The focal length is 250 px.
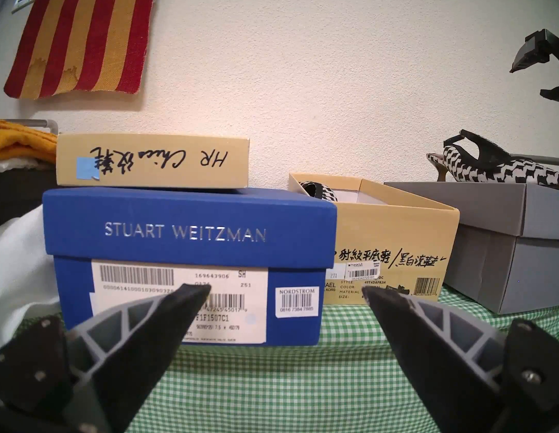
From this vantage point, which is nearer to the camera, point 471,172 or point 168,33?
point 471,172

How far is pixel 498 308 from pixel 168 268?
0.909 feet

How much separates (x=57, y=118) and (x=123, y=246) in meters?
0.53

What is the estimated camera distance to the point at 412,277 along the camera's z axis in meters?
0.21

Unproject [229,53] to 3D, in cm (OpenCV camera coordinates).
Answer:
(-9.1, -29.5, 43.3)

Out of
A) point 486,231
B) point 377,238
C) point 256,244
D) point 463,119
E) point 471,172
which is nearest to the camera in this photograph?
point 256,244

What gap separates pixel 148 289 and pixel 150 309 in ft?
0.24

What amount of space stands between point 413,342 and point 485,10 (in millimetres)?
756

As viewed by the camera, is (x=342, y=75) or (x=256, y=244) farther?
(x=342, y=75)

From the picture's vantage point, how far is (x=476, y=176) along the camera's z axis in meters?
0.26

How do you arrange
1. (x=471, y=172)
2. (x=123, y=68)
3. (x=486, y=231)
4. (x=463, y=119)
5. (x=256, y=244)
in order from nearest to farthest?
(x=256, y=244), (x=486, y=231), (x=471, y=172), (x=123, y=68), (x=463, y=119)

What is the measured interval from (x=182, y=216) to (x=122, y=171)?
0.09 meters

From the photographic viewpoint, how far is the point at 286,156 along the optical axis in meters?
0.47

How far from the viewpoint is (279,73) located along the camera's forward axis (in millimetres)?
444

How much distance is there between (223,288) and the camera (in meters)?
0.15

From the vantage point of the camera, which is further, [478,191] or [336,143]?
[336,143]

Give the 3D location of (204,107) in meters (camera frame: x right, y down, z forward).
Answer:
(-0.138, -0.201, 0.450)

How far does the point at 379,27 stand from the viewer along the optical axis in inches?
16.96

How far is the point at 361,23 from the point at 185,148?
457 millimetres

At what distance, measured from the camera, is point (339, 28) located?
1.411 ft

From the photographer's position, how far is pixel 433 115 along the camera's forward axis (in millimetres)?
468

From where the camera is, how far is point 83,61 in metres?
0.41

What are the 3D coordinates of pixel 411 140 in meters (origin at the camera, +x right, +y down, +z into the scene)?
(0.264, -0.153, 0.477)
